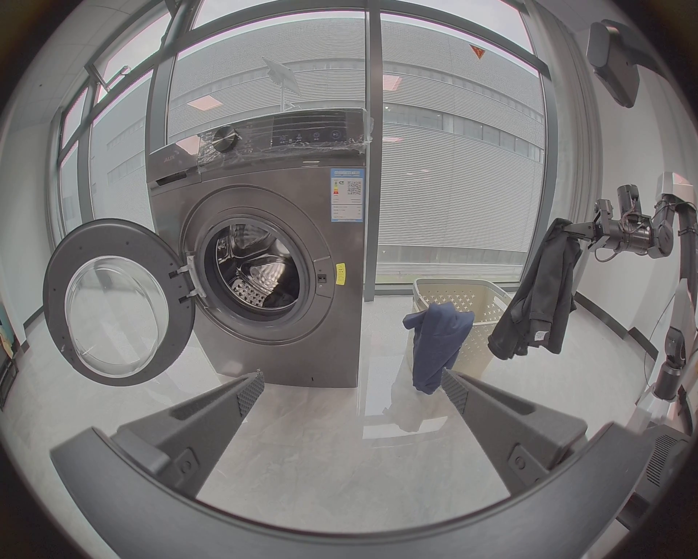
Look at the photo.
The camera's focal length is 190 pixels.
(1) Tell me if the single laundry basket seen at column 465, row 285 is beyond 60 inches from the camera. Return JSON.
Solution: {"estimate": false}
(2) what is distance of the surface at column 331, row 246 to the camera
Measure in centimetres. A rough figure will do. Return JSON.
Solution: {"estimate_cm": 41}
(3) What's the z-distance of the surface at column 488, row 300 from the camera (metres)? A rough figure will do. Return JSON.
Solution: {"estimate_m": 0.69}
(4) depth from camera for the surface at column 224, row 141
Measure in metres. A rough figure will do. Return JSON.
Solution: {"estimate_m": 0.29}
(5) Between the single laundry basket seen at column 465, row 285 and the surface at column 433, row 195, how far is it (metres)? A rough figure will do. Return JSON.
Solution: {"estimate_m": 0.67}
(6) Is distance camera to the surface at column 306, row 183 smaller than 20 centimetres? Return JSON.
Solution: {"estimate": false}
